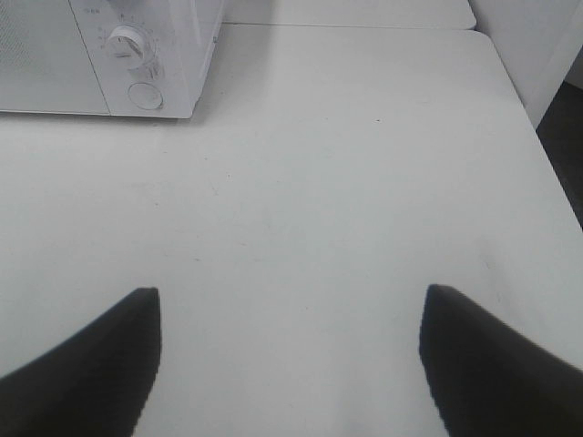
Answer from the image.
Q: Which horizontal side of the round button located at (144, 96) does the robot's hand occupy in the photo?
A: right
Q: Does the gripper move away from the dial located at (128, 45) when it travels right?
A: Yes.
